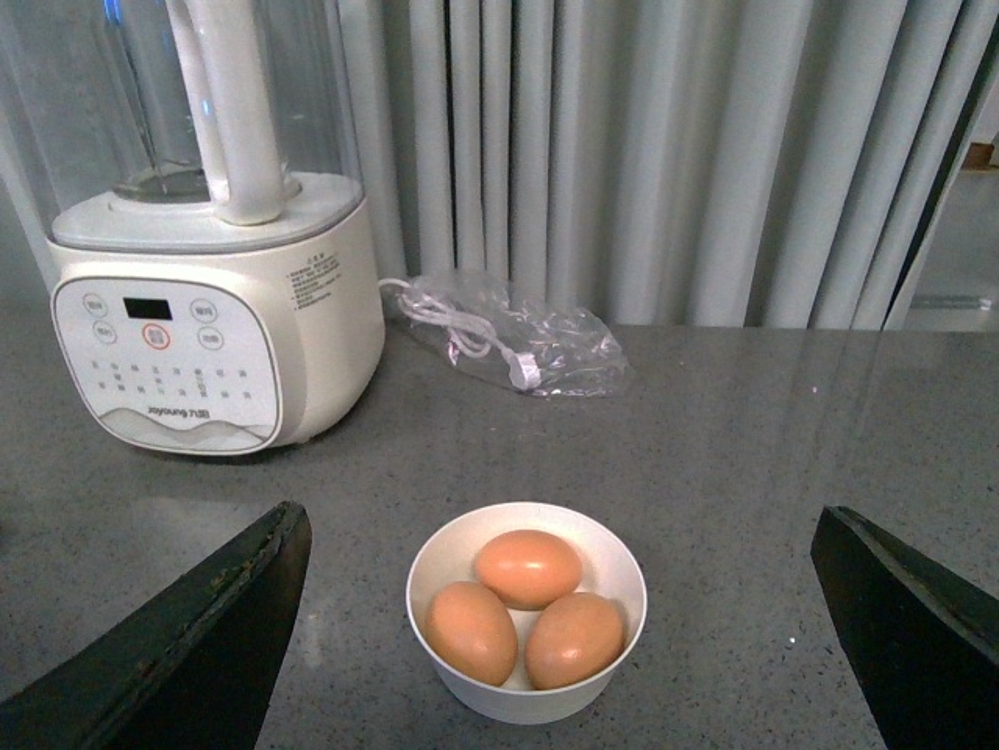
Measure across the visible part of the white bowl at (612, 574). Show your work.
True span: about 11.6 cm
Edges: (455, 694), (588, 517)
Span in the image = sqrt((588 - 455)^2 + (694 - 517)^2) = 221 px
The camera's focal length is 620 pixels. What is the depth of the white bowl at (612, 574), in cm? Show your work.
Depth = focal length * true span / span in the image = 620 * 11.6 / 221 = 32.5 cm
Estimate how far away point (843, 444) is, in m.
0.49
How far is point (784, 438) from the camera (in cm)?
49.6
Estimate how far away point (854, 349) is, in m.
0.63
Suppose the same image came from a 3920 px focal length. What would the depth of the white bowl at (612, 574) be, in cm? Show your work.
Depth = focal length * true span / span in the image = 3920 * 11.6 / 221 = 205.8 cm
